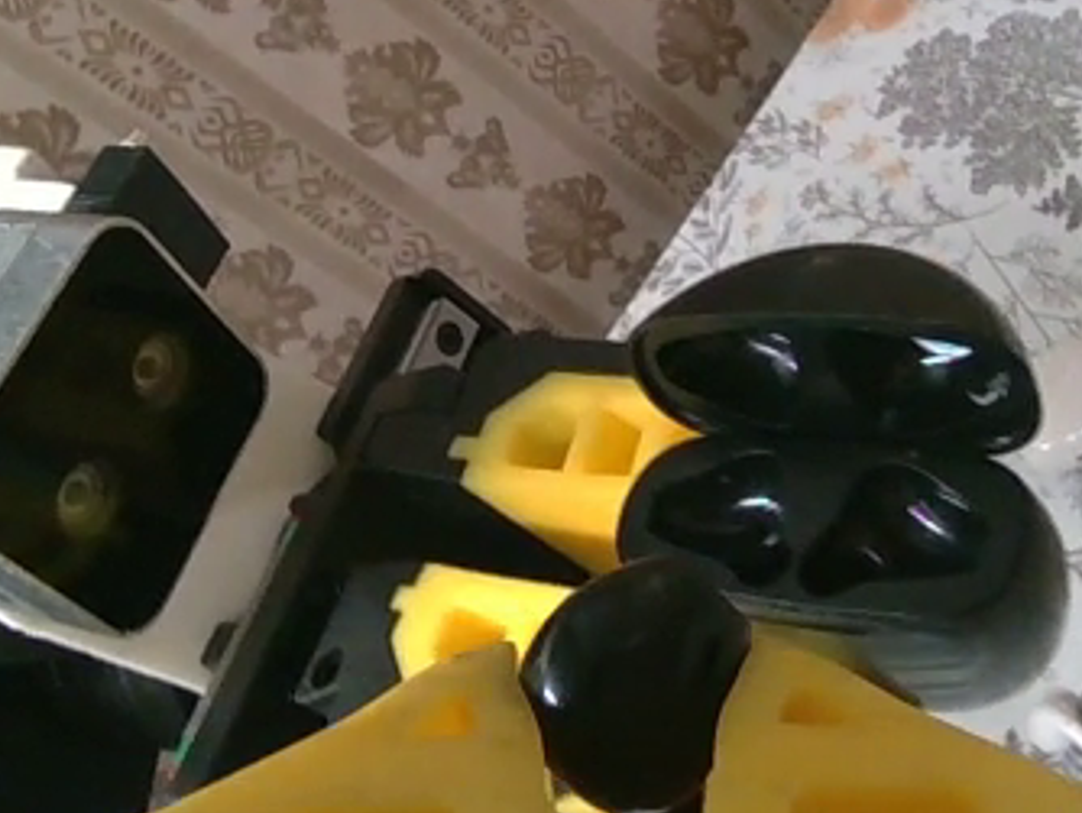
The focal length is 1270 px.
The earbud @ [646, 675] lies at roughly 8 centimeters from the camera.
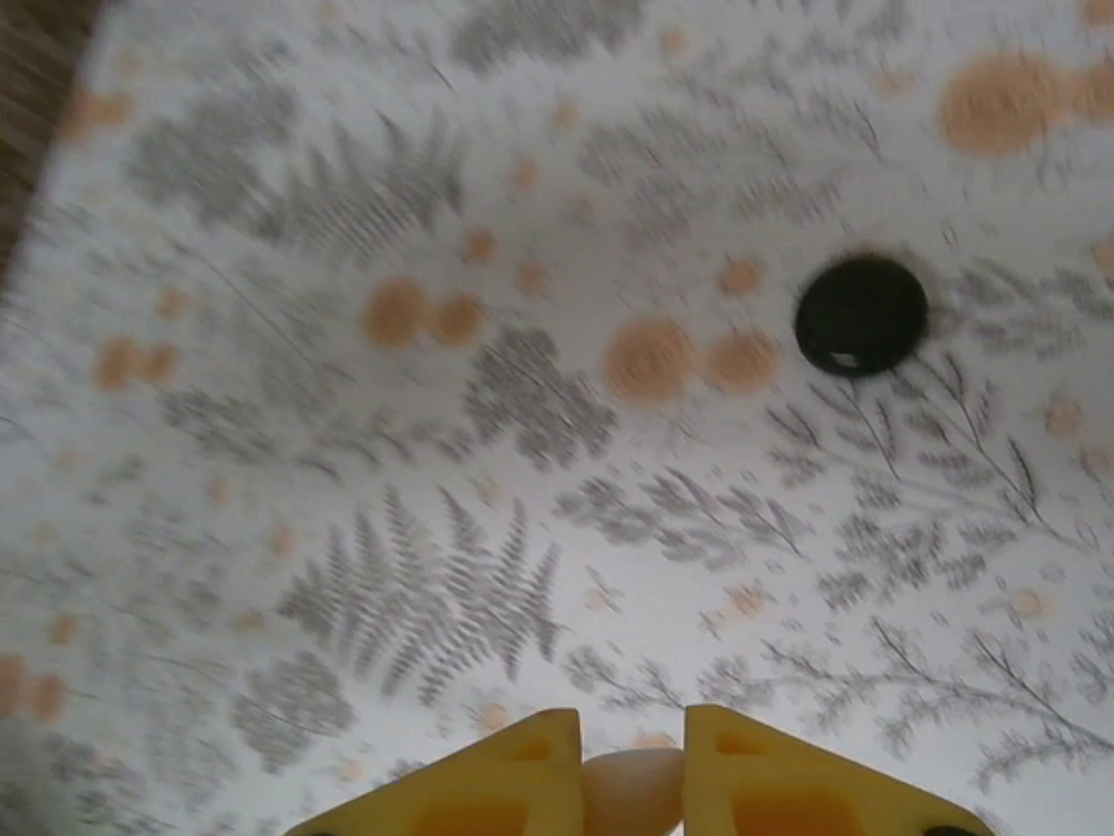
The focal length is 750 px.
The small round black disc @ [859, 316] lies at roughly 28 centimeters from the camera.
